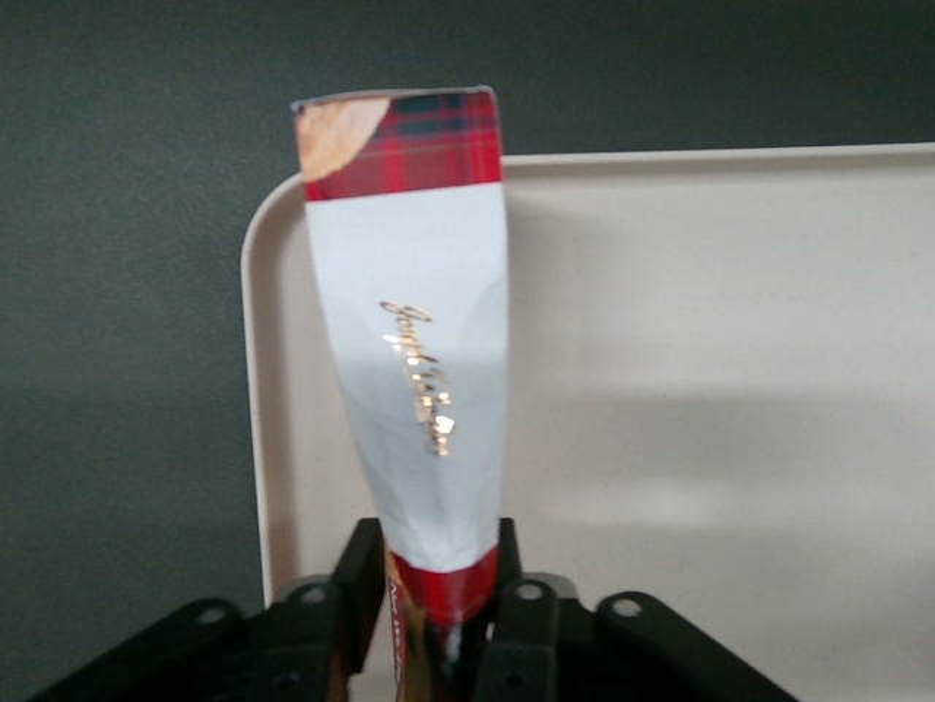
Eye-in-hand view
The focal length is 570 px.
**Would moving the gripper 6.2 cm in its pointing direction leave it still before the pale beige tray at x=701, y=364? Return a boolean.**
False

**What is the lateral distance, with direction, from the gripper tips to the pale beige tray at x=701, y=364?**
9.5 cm to the right.

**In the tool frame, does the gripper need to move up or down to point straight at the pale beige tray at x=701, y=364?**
Up.

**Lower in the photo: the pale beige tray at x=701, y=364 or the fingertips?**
The fingertips.

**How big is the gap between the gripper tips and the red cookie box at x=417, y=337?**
8.8 cm.

